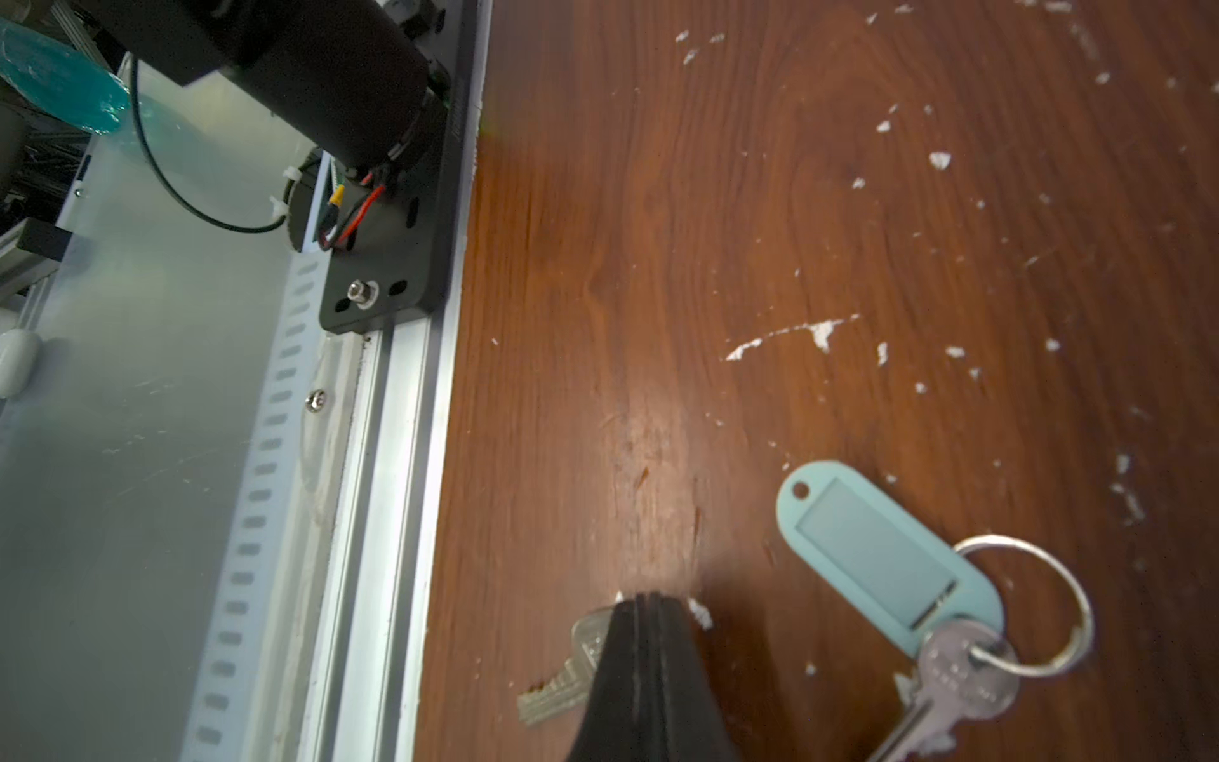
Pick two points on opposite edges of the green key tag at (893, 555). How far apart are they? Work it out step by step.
Physical span: about 2.3 cm
Opposite edges: (852, 604), (920, 524)
Span in the image = sqrt((920 - 852)^2 + (604 - 524)^2) = 105 px
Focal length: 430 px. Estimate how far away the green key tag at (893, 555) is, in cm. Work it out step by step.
Distance from the camera = focal length * physical span / span in the image = 430 * 2.3 / 105 = 9.4 cm
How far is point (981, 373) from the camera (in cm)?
9.9
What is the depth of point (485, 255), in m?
0.176
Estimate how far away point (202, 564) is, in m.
0.200
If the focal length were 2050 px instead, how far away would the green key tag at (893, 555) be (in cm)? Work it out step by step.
Distance from the camera = focal length * physical span / span in the image = 2050 * 2.3 / 105 = 44.9 cm
